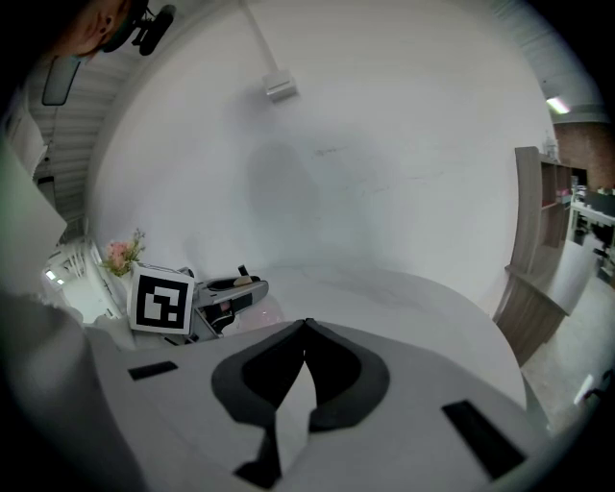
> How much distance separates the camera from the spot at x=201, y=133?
15.1 inches
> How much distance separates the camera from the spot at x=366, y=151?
14.3 inches
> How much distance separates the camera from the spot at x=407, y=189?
15.0 inches
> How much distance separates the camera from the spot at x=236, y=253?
21.1 inches
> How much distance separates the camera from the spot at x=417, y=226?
16.3 inches
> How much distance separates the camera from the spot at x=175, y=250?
23.1 inches
